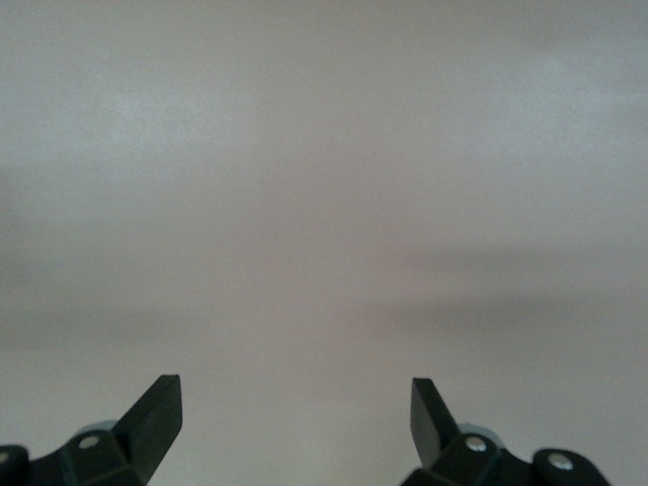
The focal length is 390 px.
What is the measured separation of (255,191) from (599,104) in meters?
0.44

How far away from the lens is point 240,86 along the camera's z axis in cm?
47.2

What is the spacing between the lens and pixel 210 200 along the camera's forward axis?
1.632 ft

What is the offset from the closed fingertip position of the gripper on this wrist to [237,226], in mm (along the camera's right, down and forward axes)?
(-104, -83, 340)

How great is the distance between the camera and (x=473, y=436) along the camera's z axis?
10.8cm

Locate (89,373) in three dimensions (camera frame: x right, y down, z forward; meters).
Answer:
(-0.331, 0.180, 0.542)

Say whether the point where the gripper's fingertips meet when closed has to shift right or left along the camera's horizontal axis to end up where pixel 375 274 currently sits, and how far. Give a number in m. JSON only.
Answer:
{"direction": "right", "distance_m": 0.075}

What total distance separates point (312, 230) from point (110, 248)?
265mm

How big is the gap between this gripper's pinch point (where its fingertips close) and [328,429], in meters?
0.45

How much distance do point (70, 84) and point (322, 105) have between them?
307 mm

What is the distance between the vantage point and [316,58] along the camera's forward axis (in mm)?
466

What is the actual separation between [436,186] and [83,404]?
57.4 cm

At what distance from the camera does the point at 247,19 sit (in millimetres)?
458

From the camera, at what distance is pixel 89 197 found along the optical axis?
0.50 m

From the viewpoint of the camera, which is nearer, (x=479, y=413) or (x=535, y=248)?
(x=535, y=248)

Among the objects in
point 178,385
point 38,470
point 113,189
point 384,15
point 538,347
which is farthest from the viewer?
point 538,347

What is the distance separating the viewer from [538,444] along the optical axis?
0.56m

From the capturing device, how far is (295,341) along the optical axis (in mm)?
533

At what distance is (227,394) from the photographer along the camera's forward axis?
0.55m

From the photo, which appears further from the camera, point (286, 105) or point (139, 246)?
point (139, 246)

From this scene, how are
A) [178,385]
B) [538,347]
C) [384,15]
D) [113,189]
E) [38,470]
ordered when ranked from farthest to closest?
[538,347]
[113,189]
[384,15]
[178,385]
[38,470]

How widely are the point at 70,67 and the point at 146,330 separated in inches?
13.49

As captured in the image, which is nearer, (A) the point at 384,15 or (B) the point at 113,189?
(A) the point at 384,15

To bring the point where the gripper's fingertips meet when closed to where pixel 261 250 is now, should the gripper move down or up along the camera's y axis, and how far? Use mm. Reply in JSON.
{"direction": "up", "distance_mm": 52}

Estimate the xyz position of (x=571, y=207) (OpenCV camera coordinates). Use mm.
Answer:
(314, -48, 499)

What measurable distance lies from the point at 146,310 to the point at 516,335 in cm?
50.4

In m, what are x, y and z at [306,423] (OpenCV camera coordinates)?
(-0.029, 0.256, 0.558)
